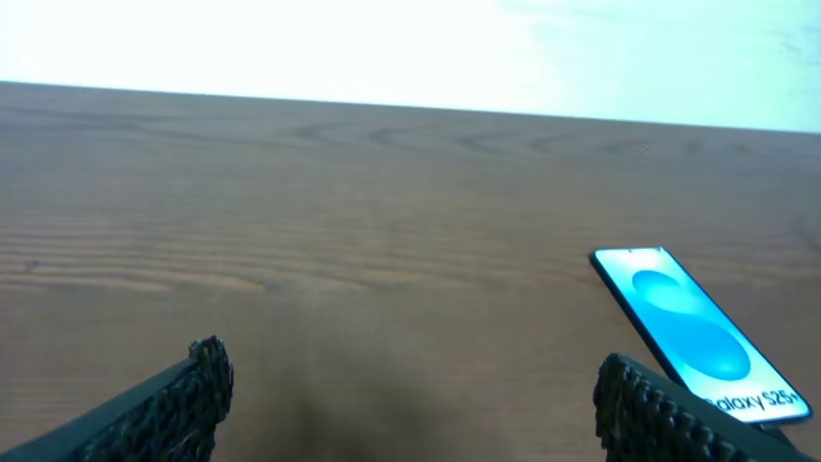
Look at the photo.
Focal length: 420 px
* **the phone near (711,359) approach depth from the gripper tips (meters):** 0.145
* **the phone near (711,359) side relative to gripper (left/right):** right
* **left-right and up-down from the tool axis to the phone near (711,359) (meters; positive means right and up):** [0.204, -0.131]
